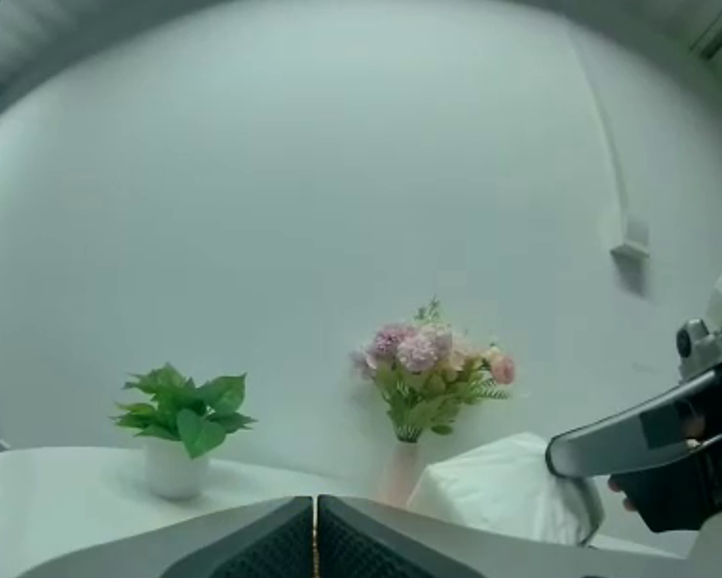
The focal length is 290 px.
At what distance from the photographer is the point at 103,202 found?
0.632m

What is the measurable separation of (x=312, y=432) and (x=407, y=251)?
390mm

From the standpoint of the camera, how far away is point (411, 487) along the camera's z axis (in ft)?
1.228

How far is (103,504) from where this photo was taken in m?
0.205

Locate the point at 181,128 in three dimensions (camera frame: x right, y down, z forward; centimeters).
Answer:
(-46.2, -46.6, 67.6)

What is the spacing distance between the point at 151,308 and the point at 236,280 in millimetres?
222

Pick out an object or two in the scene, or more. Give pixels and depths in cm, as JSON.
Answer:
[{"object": "tissue", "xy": [515, 489], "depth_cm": 12.7}]

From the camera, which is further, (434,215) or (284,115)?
(284,115)

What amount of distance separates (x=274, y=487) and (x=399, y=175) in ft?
2.102

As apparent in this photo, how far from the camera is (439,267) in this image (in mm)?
557

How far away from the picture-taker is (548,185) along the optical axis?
1.981 feet

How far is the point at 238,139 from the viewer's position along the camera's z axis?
2.130ft

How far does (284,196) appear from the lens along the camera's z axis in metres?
0.601

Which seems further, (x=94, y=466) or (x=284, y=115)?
(x=284, y=115)

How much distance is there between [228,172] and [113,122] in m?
0.587

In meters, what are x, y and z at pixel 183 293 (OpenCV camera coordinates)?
(-0.379, -0.004, 0.552)

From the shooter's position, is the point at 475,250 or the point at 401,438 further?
the point at 475,250

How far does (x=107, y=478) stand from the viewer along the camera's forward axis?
0.260m
